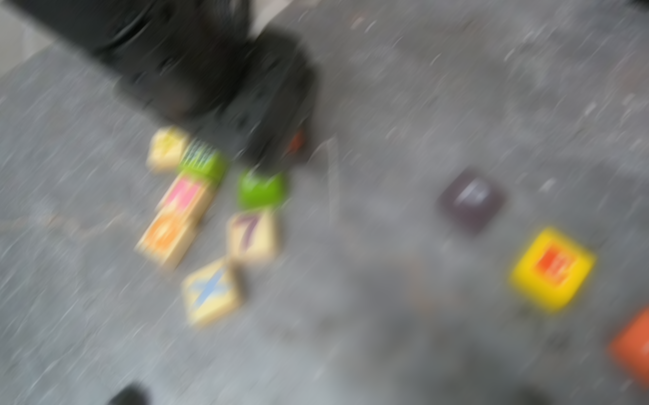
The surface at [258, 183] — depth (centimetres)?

roughly 26.8 cm

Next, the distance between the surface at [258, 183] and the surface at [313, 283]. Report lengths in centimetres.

roughly 7.8 cm

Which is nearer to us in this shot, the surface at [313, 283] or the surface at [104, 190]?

the surface at [313, 283]

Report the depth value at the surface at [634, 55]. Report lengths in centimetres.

roughly 27.1 cm

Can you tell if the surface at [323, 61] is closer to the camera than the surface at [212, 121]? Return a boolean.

false

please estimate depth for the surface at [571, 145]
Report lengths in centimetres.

roughly 25.0 cm

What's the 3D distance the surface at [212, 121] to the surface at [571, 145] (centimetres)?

roughly 23.4 cm

